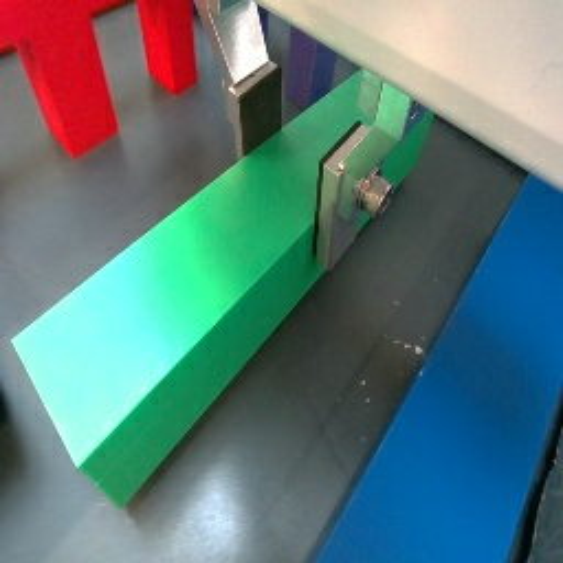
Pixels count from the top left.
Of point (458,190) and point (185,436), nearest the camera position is point (185,436).
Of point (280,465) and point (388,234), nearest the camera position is point (280,465).
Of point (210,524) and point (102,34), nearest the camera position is point (210,524).
